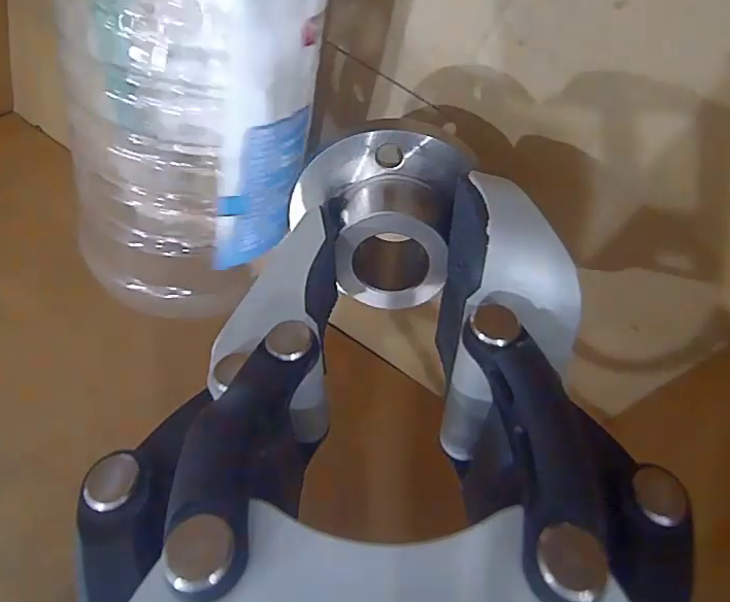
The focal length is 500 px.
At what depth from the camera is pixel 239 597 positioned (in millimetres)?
61

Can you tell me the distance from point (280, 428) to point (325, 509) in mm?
109

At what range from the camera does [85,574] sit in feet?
0.224

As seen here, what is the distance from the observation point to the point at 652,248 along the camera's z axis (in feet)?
0.443

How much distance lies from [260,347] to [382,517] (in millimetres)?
117

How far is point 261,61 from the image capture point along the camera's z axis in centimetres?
10.6

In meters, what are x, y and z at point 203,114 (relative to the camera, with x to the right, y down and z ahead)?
(-0.040, -0.043, 0.113)

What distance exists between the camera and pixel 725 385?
0.135 meters

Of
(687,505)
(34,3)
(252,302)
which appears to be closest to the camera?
(687,505)

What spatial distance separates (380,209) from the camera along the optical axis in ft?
0.387

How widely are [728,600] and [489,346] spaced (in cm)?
7.9

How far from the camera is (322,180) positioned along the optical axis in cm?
12.5

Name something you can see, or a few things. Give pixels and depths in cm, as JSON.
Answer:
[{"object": "small flanged metal bushing", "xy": [385, 212], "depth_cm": 11.8}, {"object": "bottle", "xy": [189, 3], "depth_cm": 9.5}]

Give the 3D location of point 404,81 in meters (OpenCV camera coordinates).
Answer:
(0.009, -0.062, 0.134)

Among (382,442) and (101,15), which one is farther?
(382,442)

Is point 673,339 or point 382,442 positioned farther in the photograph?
point 382,442

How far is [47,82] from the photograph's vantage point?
199 mm
